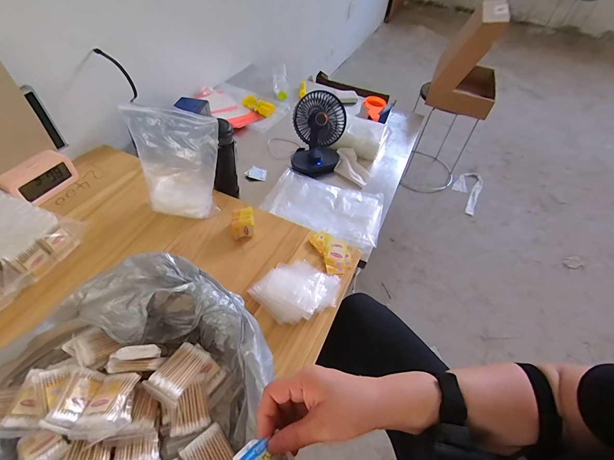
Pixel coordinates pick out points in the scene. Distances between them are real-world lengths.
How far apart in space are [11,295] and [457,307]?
133.5 centimetres

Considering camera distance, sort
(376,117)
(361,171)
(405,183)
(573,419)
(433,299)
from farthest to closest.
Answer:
(405,183)
(433,299)
(376,117)
(361,171)
(573,419)

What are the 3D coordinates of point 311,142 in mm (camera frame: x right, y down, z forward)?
(15, -273, 971)

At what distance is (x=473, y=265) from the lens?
141.9 centimetres

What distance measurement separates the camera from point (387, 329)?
2.031 feet

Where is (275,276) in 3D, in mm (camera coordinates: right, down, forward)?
(-62, 93, 619)

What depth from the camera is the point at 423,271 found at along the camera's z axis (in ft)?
4.489

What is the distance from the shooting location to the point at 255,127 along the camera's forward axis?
3.614 ft

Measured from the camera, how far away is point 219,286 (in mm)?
534

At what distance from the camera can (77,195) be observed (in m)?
0.752

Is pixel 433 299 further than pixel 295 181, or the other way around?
pixel 433 299

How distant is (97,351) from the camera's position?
48.9cm

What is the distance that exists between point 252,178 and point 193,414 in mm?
622

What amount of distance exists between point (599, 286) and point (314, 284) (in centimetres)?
148.6

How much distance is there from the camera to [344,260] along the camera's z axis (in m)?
0.692

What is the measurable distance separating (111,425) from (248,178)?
655 mm

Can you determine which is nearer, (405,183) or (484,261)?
(484,261)

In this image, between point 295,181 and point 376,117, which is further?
point 376,117

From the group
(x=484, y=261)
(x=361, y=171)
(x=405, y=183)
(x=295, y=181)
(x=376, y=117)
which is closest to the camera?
(x=295, y=181)

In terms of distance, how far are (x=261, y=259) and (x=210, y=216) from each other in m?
0.169

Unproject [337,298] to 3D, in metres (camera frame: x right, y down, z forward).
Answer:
(0.061, 0.138, 0.627)

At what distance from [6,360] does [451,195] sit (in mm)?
1856

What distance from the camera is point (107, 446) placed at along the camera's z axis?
0.427 meters
